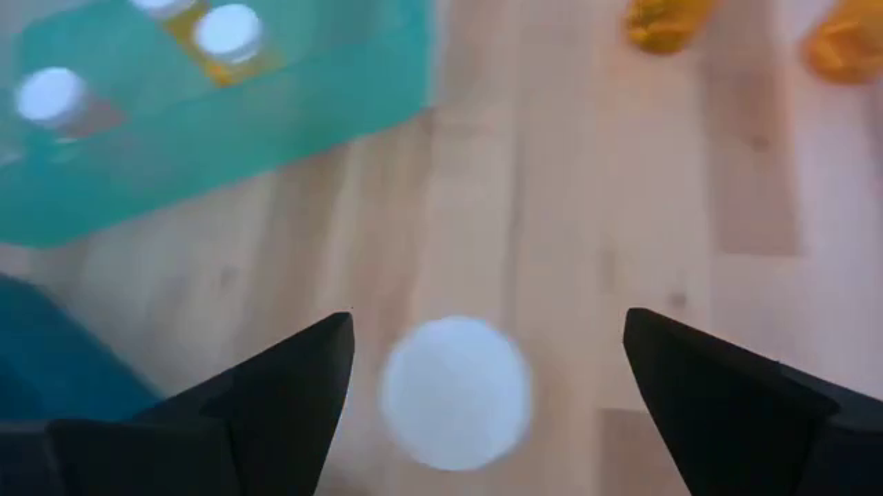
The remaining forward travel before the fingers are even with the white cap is 0.016 metres.
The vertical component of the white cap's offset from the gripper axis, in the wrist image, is 0.031 metres down.
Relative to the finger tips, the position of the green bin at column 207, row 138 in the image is higher.
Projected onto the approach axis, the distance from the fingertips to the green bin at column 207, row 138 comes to 0.107 metres.
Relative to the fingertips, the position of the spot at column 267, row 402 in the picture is lower.
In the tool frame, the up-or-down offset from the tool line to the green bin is 0.036 metres up.
